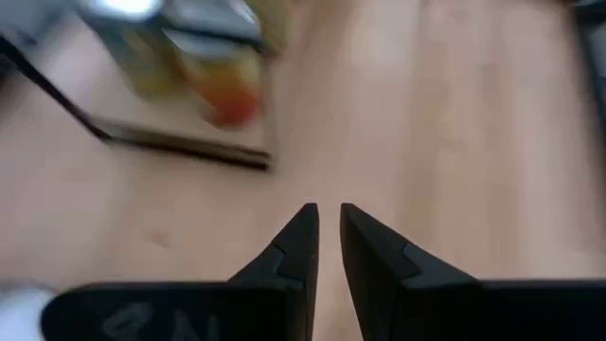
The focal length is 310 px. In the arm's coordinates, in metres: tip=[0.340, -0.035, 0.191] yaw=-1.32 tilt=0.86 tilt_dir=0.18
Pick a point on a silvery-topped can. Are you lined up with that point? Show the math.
Silvery-topped can: at (123, 20)
Going straight down, the gripper lands at: (296, 292)
Gap right in the image ≈ -0.146 m
Gap up in the image ≈ 0.175 m
Image right, in the arm's axes = (cos(yaw), sin(yaw)) = (cos(-1.32), sin(-1.32)) = (0.248, -0.969)
Image up, in the arm's axes = (-sin(yaw), cos(yaw)) = (0.969, 0.248)
Move = gap right × image right + gap up × image up = -0.146 × (0.248, -0.969) + 0.175 × (0.969, 0.248) = (0.133, 0.185) m
Goal = tip + move = (0.340, -0.035) + (0.133, 0.185) = (0.473, 0.150) m
Distance to move = √(0.133² + 0.185²) = 0.228 m
Lined up (within 0.02 m)? 0.228 ≥ 0.02, so no
